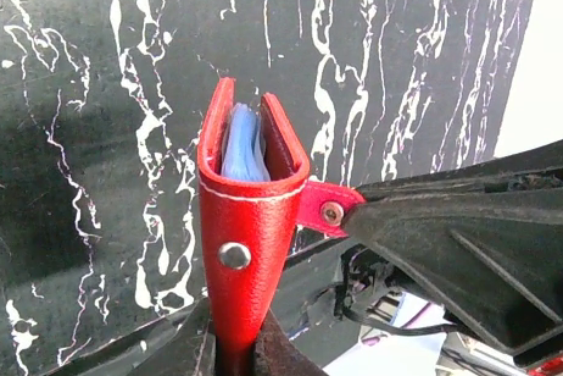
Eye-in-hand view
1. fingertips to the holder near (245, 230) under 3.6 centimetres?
No
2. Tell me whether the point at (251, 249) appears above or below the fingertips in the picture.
Above
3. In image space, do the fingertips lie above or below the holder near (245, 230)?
Below
